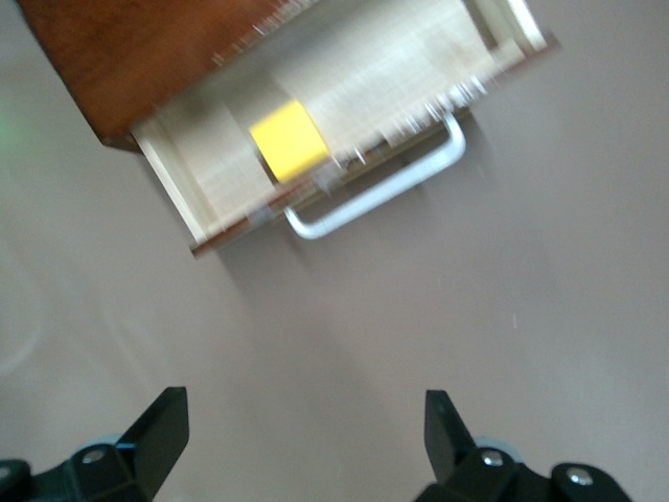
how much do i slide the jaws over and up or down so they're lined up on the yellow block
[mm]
28 left, 132 up
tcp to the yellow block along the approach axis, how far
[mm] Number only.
192
